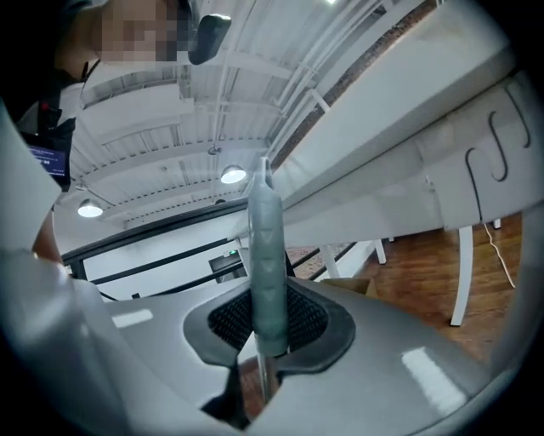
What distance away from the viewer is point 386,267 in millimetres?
843

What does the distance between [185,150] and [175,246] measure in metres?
3.726

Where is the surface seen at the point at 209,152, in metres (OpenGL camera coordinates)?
(-1.130, 1.099, -2.036)

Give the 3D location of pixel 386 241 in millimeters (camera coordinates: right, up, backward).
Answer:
(1360, -322, -1236)

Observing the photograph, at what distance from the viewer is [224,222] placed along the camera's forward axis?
16.995 feet

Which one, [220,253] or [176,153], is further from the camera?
[220,253]

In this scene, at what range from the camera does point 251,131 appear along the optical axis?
261.3cm

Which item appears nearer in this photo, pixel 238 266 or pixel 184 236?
pixel 238 266

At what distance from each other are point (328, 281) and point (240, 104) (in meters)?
2.445

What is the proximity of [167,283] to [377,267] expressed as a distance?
5894 mm

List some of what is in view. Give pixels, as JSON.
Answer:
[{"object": "grey-green moulded grip", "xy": [265, 248]}]

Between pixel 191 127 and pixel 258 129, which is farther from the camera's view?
pixel 258 129

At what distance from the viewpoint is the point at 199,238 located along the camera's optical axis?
180.58 inches

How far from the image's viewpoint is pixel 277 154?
2954mm

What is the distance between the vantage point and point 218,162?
3241 millimetres

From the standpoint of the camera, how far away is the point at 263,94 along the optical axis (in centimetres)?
177.8

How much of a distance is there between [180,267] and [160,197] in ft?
8.704

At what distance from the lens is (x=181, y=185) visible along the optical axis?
3.470 m
